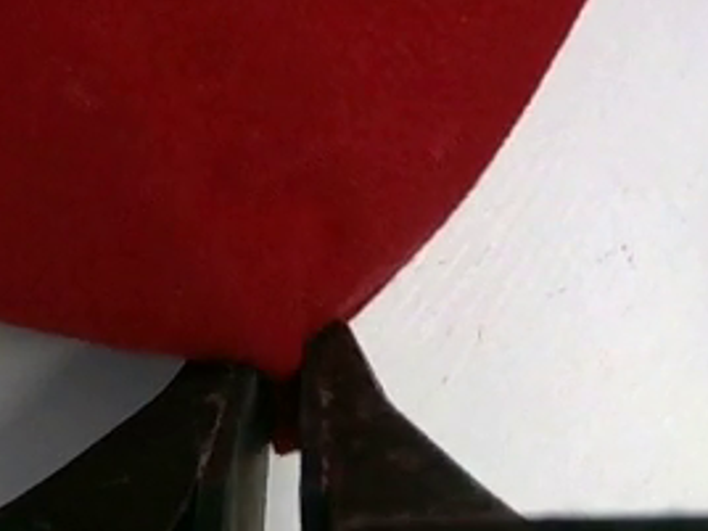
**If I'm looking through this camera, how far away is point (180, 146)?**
approximately 0.130 m

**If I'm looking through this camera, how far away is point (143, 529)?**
approximately 0.074 m

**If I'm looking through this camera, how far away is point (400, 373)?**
approximately 0.171 m

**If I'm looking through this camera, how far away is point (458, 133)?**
approximately 0.159 m

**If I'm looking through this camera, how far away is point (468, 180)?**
approximately 0.165 m

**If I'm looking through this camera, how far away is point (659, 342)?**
approximately 0.215 m

